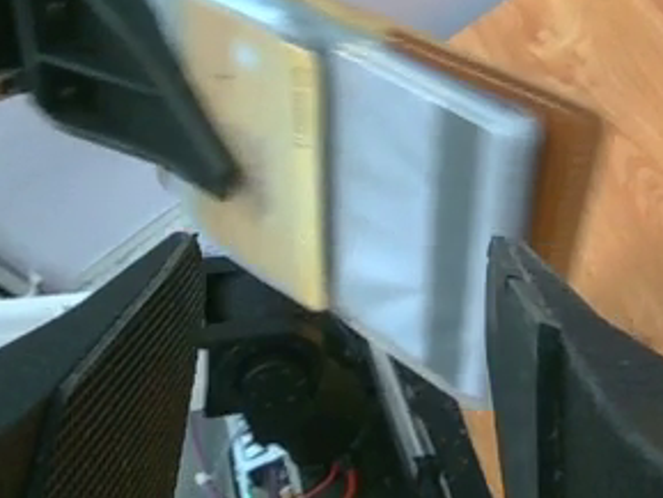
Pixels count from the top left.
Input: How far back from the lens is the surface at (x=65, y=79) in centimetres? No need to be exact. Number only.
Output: 32
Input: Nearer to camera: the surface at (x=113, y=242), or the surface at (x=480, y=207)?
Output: surface at (x=480, y=207)
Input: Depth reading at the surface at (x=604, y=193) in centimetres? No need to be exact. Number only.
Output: 62
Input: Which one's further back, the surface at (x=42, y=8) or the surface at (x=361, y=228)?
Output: surface at (x=42, y=8)
